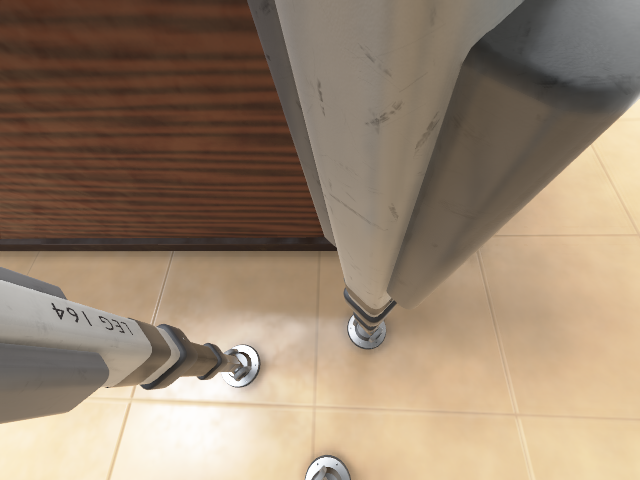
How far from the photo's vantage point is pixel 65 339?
0.164 m

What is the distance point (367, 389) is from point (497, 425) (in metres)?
0.287

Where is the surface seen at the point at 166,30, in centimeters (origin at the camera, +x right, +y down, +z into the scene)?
(-18.1, -24.7, 33.4)

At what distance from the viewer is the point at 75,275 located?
33.83 inches

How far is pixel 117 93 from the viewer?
0.411m

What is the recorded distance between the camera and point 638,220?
2.677 feet

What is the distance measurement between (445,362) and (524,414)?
18.5 cm

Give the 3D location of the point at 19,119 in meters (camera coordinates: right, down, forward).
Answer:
(-0.486, -0.195, 0.458)

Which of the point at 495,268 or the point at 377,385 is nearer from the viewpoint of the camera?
the point at 377,385

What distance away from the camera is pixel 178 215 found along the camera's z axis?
71.7cm

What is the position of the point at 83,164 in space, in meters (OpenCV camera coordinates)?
(-0.461, -0.147, 0.553)

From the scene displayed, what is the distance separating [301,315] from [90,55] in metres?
0.640

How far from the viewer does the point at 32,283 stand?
182 mm

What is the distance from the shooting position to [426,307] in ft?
2.451

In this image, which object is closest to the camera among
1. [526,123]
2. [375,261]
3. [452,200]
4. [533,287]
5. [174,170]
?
[526,123]

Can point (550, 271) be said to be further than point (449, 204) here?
Yes

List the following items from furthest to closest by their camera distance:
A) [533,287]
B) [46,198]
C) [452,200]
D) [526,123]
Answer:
[533,287]
[46,198]
[452,200]
[526,123]

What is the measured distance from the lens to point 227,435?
64.9 cm

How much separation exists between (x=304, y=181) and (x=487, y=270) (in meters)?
0.570

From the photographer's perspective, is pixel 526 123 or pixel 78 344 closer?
pixel 526 123

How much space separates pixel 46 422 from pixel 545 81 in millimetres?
1056

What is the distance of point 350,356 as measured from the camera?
0.706 m

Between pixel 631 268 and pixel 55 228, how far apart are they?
158.5 cm
